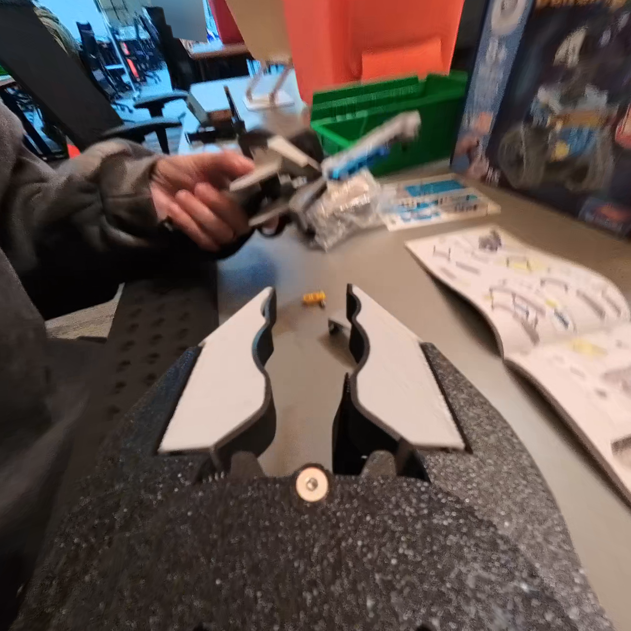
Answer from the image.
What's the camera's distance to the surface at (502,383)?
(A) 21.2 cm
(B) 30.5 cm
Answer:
(A) 21.2 cm
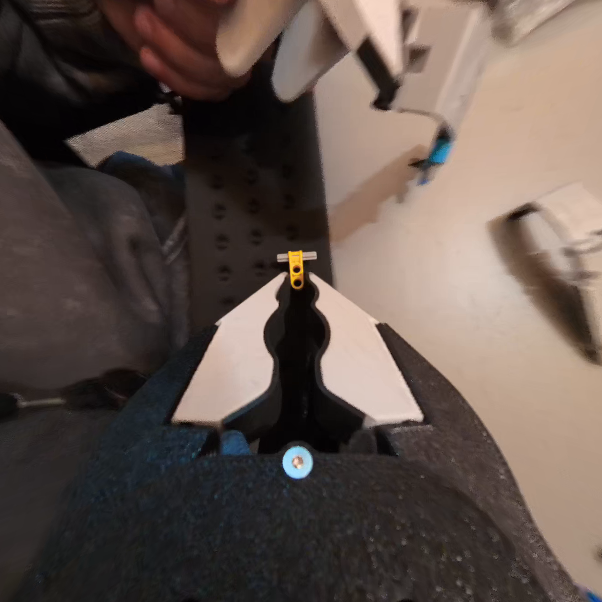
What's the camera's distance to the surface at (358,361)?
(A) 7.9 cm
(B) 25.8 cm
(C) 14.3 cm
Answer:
(A) 7.9 cm
